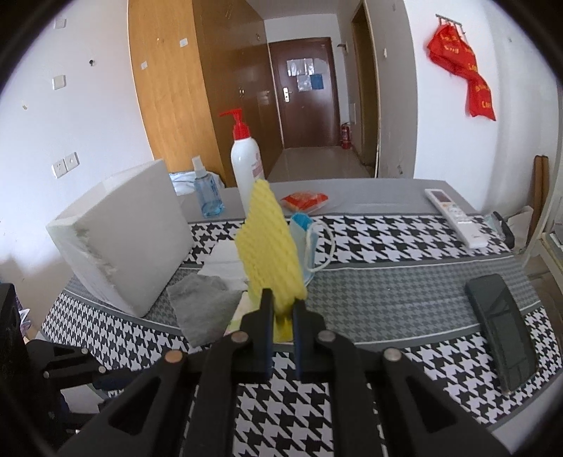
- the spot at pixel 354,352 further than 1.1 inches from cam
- yep
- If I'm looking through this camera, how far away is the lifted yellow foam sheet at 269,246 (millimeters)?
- Approximately 126 millimeters.
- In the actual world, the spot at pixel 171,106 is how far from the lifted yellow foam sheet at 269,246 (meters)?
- ~1.571 meters
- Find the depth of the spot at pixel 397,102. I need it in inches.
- About 44.4 inches from the camera.
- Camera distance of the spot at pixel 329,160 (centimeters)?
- Estimated at 286.7 centimeters.
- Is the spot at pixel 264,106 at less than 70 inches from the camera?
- nope
